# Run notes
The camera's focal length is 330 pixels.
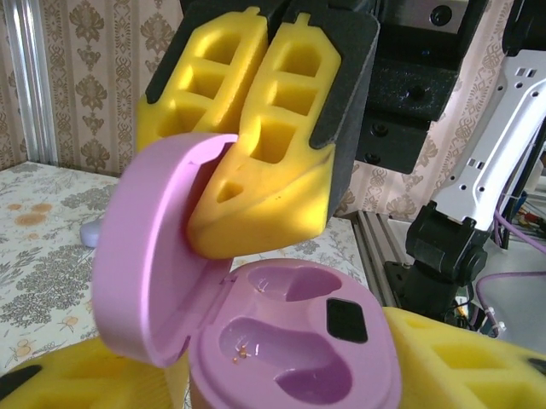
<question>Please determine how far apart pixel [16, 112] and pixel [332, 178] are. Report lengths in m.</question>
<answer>0.830</answer>
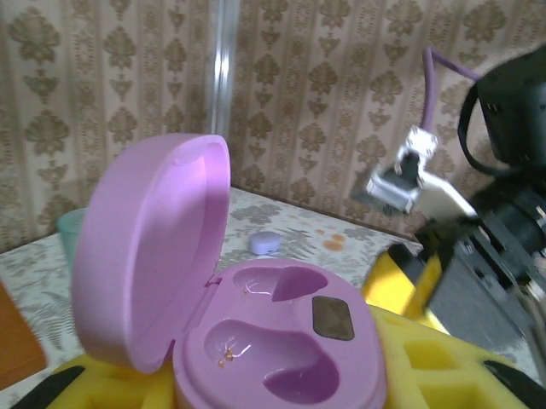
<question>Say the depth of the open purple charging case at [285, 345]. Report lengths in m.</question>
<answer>0.065</answer>
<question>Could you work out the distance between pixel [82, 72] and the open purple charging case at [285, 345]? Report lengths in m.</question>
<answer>0.609</answer>
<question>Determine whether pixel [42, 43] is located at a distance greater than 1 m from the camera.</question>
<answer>No</answer>
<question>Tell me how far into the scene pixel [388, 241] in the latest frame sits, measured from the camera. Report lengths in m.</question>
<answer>0.687</answer>
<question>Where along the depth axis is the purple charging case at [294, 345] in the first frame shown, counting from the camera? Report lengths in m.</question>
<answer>0.063</answer>
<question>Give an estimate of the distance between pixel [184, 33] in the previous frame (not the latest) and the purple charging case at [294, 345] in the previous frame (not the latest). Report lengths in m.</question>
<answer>0.087</answer>
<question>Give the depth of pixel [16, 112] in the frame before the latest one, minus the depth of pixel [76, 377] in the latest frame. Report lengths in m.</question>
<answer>0.617</answer>
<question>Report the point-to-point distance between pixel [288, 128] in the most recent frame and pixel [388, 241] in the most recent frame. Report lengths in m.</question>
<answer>0.353</answer>
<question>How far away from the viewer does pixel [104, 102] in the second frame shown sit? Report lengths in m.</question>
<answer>0.579</answer>
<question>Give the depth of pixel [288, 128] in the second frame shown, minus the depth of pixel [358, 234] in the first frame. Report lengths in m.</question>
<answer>0.142</answer>
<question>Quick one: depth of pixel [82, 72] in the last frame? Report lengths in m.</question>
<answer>0.529</answer>
